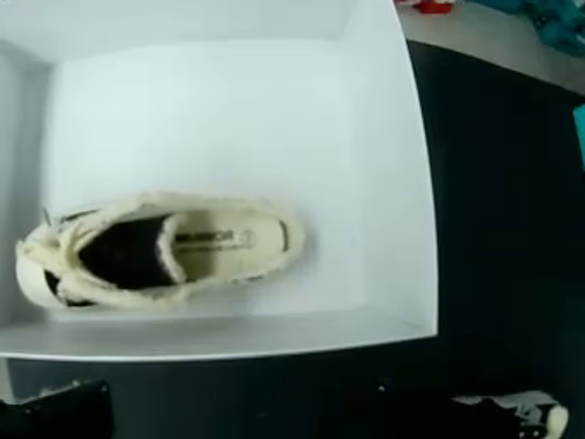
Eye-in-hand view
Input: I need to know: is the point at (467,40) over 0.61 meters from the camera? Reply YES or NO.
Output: YES.
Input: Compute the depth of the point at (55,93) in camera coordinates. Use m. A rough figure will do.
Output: 0.32 meters.
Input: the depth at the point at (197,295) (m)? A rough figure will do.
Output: 0.32 meters.
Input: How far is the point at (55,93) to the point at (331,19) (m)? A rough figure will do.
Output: 0.30 meters.
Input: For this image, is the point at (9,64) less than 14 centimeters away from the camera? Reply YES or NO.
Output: NO.
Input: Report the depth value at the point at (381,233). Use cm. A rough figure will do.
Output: 30 centimeters.
